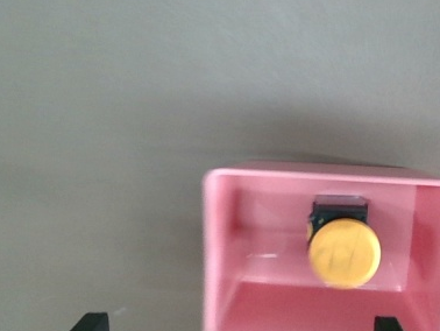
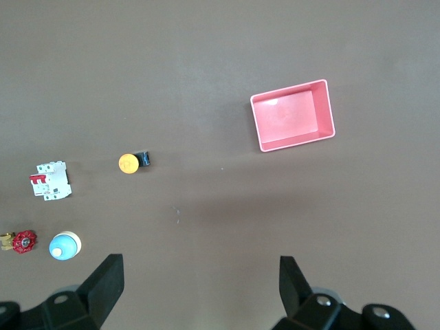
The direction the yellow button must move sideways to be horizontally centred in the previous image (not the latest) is left.
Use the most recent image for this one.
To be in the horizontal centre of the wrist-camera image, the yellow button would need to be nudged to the right.
